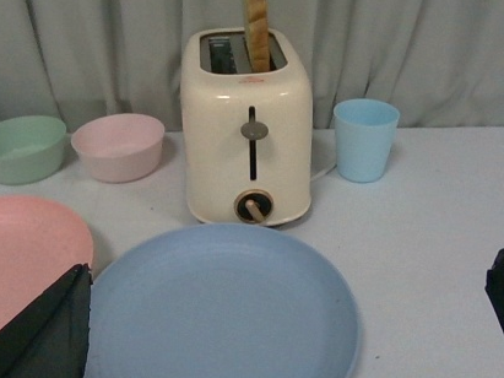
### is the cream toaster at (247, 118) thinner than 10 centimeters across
No

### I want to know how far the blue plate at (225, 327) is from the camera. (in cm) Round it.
~41 centimeters

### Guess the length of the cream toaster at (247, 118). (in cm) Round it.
~19 centimeters

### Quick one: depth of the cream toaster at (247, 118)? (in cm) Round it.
~45 centimeters

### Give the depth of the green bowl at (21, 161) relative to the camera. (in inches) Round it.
~24 inches

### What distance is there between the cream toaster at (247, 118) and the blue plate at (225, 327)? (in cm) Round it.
~18 centimeters

